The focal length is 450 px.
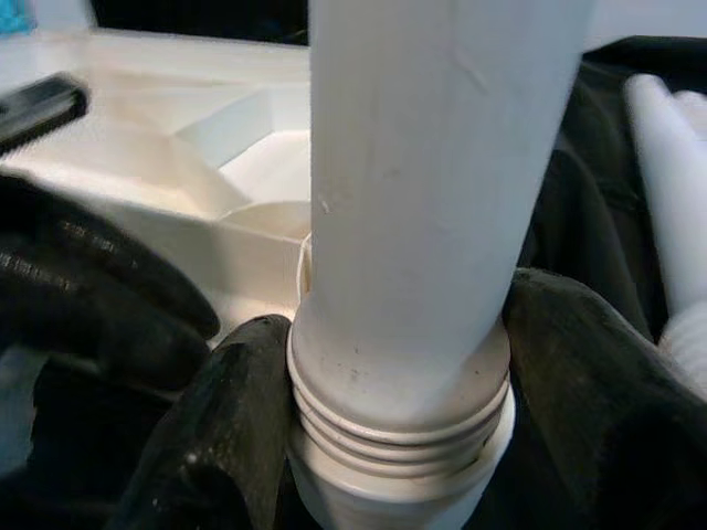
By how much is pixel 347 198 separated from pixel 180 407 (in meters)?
0.038

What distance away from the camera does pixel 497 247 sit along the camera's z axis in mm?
64

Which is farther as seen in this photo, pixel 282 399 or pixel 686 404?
pixel 282 399

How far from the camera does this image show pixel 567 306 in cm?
7.2

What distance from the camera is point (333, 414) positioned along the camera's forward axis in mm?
75

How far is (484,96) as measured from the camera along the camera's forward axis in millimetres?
53

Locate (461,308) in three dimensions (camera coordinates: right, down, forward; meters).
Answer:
(0.016, 0.007, 0.067)

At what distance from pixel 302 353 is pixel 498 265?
37 millimetres

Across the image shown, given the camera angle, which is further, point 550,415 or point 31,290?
point 31,290

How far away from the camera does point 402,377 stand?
7.2 cm

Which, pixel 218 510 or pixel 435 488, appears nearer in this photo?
pixel 218 510

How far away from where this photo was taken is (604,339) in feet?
0.212

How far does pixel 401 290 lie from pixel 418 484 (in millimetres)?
38

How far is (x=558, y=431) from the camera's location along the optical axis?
0.217ft

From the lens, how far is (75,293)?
0.319 feet

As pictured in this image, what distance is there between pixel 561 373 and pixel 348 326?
0.108 feet

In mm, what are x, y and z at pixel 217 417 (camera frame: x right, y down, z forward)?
(-20, 22, 62)

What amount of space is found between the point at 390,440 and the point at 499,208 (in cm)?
4.2

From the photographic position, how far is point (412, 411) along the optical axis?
0.074 metres

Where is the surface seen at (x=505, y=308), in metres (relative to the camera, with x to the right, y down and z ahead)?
(0.028, 0.009, 0.083)

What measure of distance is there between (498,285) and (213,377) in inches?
1.83
